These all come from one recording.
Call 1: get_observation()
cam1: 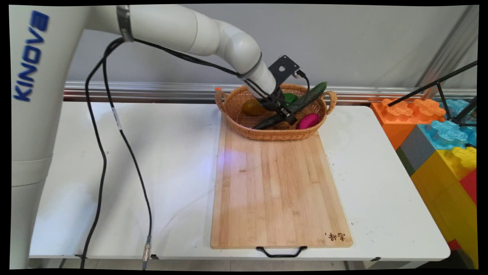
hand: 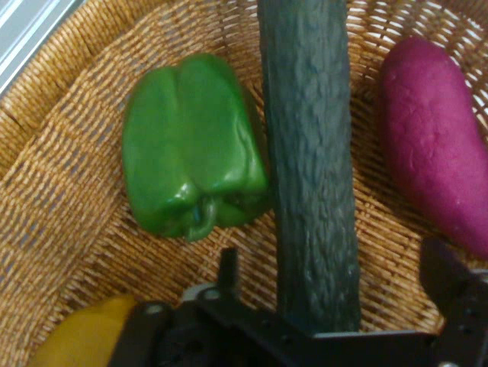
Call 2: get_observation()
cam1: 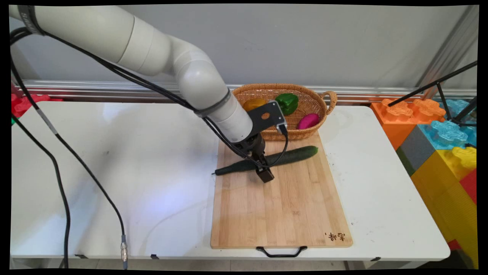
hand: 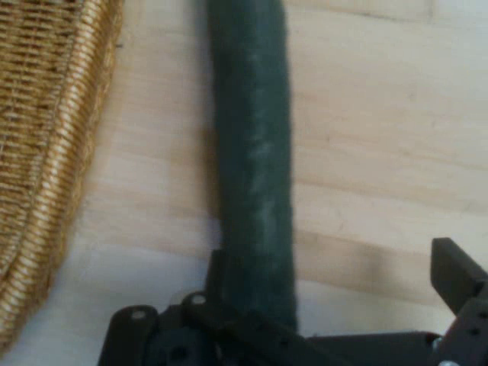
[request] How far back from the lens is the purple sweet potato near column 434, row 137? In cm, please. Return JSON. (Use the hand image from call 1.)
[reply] {"value_cm": 21.5}
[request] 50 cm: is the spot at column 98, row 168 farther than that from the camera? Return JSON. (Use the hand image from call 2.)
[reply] {"value": false}
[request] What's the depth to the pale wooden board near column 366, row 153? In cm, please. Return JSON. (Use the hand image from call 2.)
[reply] {"value_cm": 24.5}
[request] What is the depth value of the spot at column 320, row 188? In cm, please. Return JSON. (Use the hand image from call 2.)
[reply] {"value_cm": 24.4}
